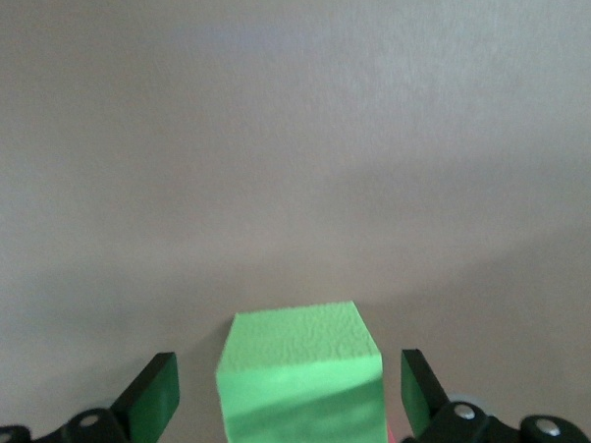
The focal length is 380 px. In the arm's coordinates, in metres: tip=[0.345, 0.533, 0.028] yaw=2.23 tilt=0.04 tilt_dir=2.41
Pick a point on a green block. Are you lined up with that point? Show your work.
Green block: pixel (298, 374)
Spot straight below the gripper: (291, 355)
Offset right in the picture: about 0.003 m
Offset up in the picture: about 0.008 m (measured parallel to the ground, though from here the point appears below the landing spot)
Picture right, in the arm's axes = (cos(yaw), sin(yaw)) = (cos(2.23), sin(2.23)) = (-0.612, 0.790)
Picture up, in the arm's axes = (-sin(yaw), cos(yaw)) = (-0.790, -0.612)
Move = offset right * picture right + offset up * picture up = 0.003 * (-0.612, 0.790) + 0.008 * (-0.790, -0.612) = (-0.008, -0.003) m
Target = tip + move = (0.345, 0.533) + (-0.008, -0.003) = (0.337, 0.530) m
Distance to move = sqrt((-0.008)^2 + (-0.003)^2) = 0.009 m
Lined up (within 0.02 m)? 0.009 < 0.02, so yes
